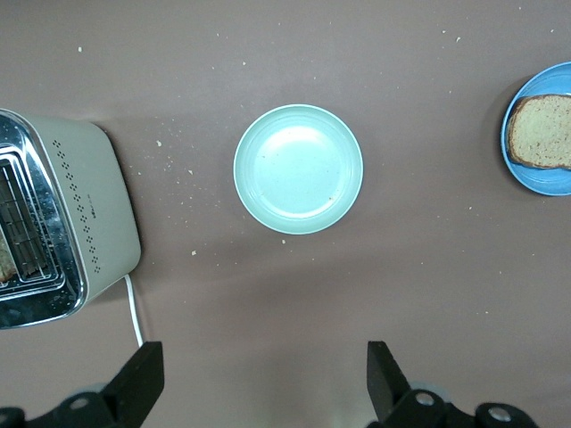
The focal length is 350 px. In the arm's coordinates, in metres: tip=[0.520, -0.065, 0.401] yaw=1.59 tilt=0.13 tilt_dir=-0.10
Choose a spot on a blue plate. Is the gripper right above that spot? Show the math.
Blue plate: at (298, 160)
Going straight down, the gripper lands at: (285, 202)
Gap right in the picture ≈ 0.021 m
Gap up in the picture ≈ 0.066 m
Picture right, in the arm's axes = (cos(yaw), sin(yaw)) = (cos(1.59), sin(1.59)) = (-0.019, 1.000)
Picture up, in the arm's axes = (-sin(yaw), cos(yaw)) = (-1.000, -0.019)
Move = gap right × picture right + gap up × picture up = 0.021 × (-0.019, 1.000) + 0.066 × (-1.000, -0.019) = (-0.066, 0.020) m
Target = tip + move = (0.520, -0.065) + (-0.066, 0.020) = (0.454, -0.045) m
Distance to move = √((-0.066)² + 0.020²) = 0.069 m
Lined up (within 0.02 m)? 0.069 ≥ 0.02, so no
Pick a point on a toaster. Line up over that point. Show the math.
Toaster: at (70, 238)
Going straight down, the gripper lands at: (285, 202)
Gap right in the picture ≈ -0.244 m
Gap up in the picture ≈ -0.007 m
Picture right, in the arm's axes = (cos(yaw), sin(yaw)) = (cos(1.59), sin(1.59)) = (-0.019, 1.000)
Picture up, in the arm's axes = (-sin(yaw), cos(yaw)) = (-1.000, -0.019)
Move = gap right × picture right + gap up × picture up = -0.244 × (-0.019, 1.000) + (-0.007) × (-1.000, -0.019) = (0.012, -0.244) m
Target = tip + move = (0.520, -0.065) + (0.012, -0.244) = (0.532, -0.309) m
Distance to move = √(0.012² + (-0.244)²) = 0.244 m
Lined up before the move (within 0.02 m)? 0.244 ≥ 0.02, so no
